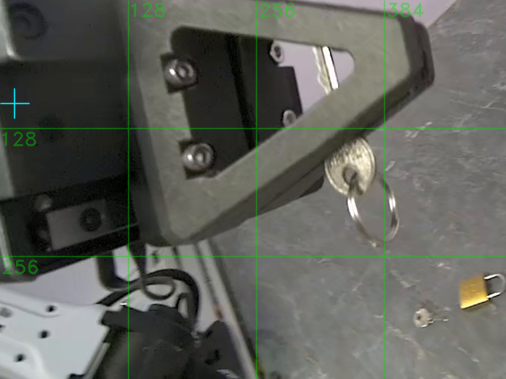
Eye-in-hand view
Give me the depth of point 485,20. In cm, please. Roughly 61.6 cm
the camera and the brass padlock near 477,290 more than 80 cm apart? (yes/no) No
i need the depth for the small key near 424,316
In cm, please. Roughly 44.0 cm
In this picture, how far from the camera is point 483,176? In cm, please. Roughly 47.5 cm
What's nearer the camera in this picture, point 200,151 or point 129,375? Point 200,151
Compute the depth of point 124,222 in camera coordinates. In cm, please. Roughly 15.8 cm
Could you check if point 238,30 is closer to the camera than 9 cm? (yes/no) No
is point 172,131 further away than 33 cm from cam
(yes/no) No
